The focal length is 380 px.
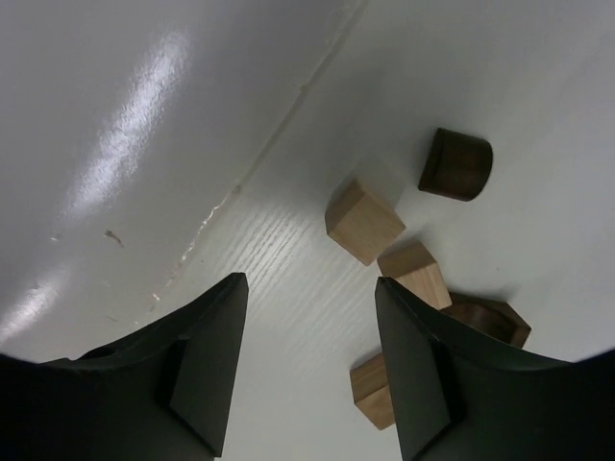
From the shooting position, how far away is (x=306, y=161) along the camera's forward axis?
0.682 ft

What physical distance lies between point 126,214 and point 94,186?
0.070ft

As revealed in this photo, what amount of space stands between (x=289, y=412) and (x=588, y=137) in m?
0.26

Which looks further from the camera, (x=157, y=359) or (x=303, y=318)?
(x=303, y=318)

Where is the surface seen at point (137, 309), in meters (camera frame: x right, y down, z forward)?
(-0.108, 0.046, 0.230)

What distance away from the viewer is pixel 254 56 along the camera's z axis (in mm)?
183

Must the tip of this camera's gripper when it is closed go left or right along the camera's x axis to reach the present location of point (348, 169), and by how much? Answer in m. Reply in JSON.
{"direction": "right", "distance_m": 0.021}

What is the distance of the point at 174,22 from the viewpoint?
0.18m

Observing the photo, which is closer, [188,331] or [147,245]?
[188,331]

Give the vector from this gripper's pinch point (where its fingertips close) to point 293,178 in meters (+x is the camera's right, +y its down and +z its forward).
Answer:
(-0.009, -0.053, 0.062)

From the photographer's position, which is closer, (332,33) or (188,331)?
(188,331)

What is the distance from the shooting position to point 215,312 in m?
0.11

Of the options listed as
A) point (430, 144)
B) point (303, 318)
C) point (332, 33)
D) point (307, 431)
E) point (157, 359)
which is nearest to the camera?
point (157, 359)

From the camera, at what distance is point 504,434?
0.184 feet

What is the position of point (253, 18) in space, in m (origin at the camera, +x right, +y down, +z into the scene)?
(-0.029, -0.102, 0.177)

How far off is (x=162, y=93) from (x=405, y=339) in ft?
0.54

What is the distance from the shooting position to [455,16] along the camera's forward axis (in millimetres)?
185

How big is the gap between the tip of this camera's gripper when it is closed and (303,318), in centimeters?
9.9

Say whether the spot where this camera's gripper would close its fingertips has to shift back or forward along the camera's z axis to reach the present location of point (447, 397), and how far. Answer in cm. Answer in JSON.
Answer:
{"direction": "back", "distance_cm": 7.8}

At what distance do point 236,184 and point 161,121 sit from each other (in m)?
0.05

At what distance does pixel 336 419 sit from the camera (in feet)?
0.89

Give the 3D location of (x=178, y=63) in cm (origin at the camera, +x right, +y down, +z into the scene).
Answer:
(-6.6, -8.3, 18.2)

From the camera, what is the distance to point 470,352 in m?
0.08

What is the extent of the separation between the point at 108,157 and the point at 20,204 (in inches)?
2.26

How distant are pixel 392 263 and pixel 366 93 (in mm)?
94

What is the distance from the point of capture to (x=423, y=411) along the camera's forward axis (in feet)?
0.28

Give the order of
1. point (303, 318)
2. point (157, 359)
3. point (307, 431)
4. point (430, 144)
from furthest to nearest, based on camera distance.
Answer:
point (307, 431) > point (303, 318) > point (430, 144) > point (157, 359)
